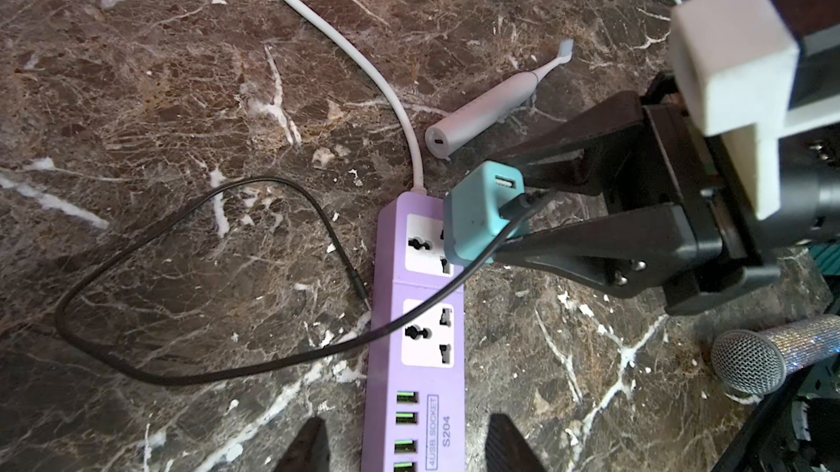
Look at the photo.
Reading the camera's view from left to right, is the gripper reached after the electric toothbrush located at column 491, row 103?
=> No.
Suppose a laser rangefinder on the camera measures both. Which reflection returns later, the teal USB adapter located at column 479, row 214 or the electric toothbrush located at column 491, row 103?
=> The electric toothbrush.
